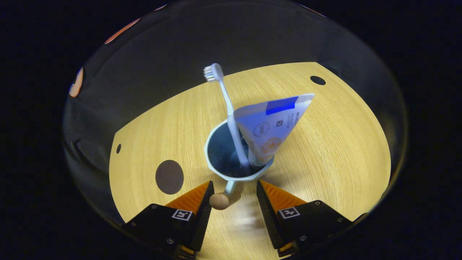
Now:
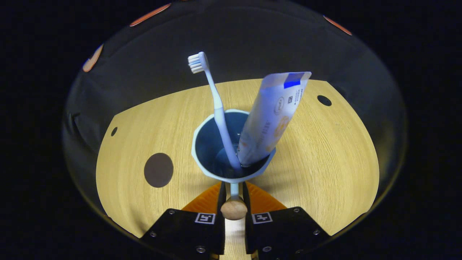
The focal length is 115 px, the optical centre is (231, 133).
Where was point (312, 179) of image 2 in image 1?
[323, 160]
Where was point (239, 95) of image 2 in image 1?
[233, 89]
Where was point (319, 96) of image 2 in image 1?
[312, 77]
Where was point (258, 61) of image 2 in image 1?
[244, 53]
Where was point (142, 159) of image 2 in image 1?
[151, 170]
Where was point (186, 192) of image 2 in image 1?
hidden
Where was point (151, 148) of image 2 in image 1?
[158, 157]
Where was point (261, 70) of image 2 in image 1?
[250, 61]
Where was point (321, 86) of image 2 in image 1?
[311, 67]
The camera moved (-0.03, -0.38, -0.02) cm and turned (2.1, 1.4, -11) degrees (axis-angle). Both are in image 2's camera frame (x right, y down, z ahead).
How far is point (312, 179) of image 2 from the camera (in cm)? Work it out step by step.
Match in image 1: (323, 160)
Lens distortion: too large to triangulate
Depth ≈ 16.2 cm
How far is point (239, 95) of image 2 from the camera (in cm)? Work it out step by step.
Match in image 1: (233, 89)
Lens distortion: too large to triangulate
Depth ≈ 31.0 cm
